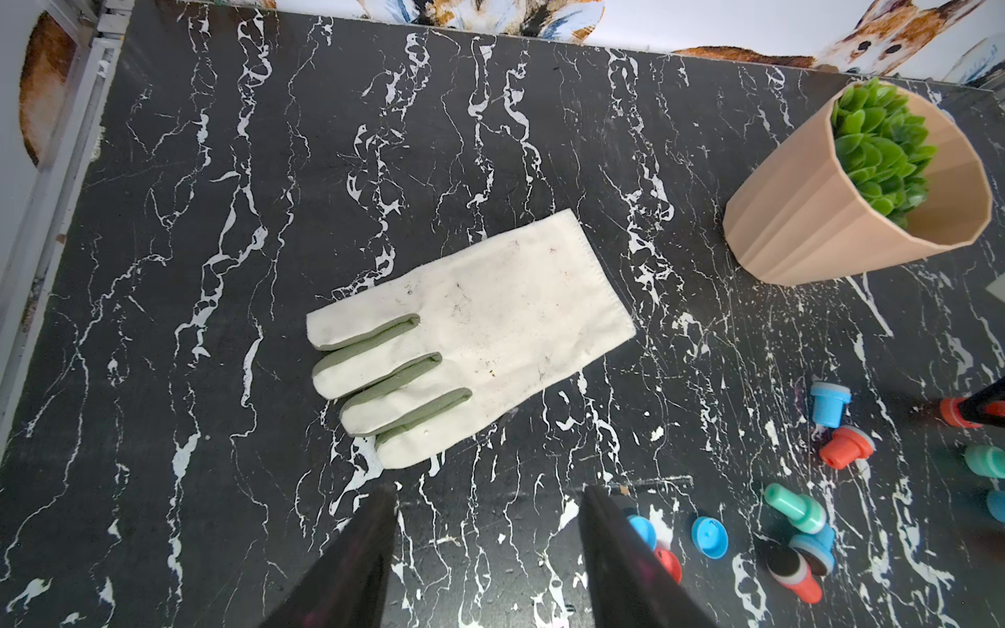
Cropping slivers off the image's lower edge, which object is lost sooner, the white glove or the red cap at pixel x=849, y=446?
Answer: the red cap
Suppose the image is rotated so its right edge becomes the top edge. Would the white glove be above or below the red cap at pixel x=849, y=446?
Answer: below
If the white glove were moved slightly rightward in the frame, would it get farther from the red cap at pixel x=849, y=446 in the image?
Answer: no
